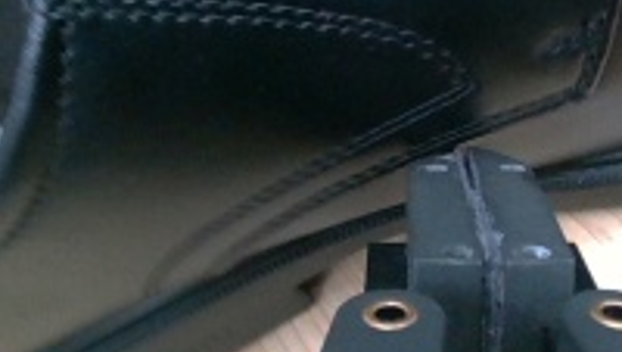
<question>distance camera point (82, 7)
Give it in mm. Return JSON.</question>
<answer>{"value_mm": 89}</answer>
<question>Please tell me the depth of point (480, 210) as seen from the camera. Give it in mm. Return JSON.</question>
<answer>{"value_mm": 86}</answer>
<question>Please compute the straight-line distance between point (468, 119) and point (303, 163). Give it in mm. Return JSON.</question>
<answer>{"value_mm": 24}</answer>
